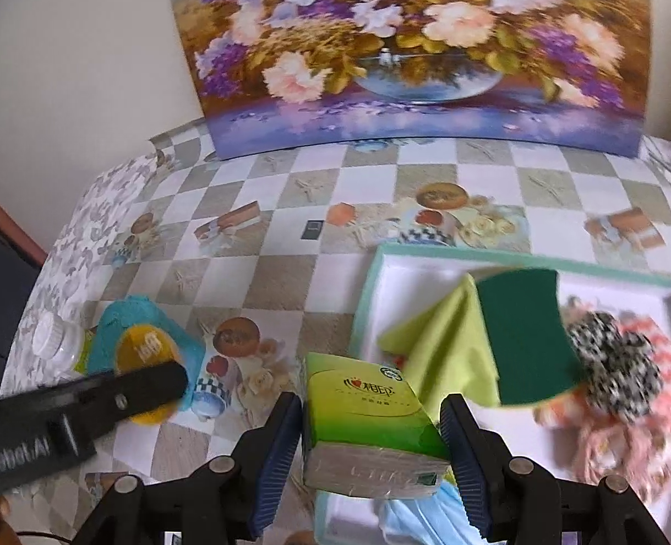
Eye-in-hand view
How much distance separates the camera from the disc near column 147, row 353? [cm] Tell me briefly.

Maybe 14.3cm.

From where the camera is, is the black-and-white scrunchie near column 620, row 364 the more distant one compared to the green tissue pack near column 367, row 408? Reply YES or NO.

YES

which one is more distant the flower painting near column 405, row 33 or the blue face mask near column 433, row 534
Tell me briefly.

The flower painting is further away.

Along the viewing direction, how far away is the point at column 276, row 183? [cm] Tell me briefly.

41.2cm, roughly.

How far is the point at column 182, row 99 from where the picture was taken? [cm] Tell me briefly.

51.9cm.

